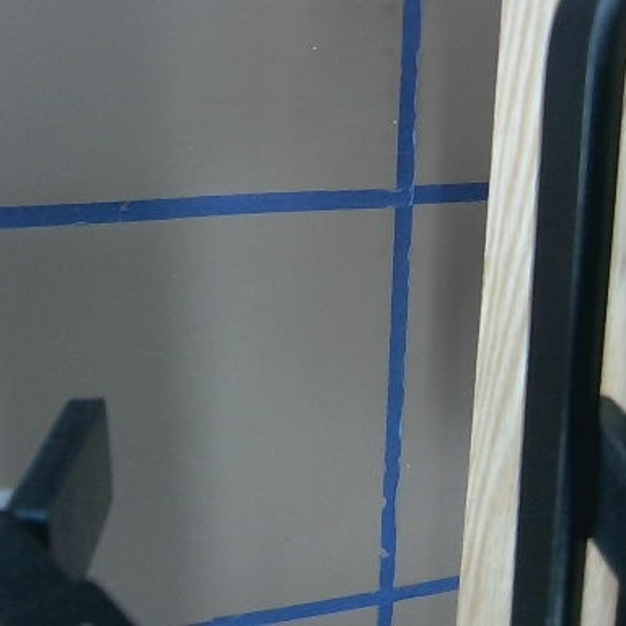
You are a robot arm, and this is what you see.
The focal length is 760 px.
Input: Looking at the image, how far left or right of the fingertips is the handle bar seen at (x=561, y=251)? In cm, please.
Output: Close to 3.5 centimetres right.
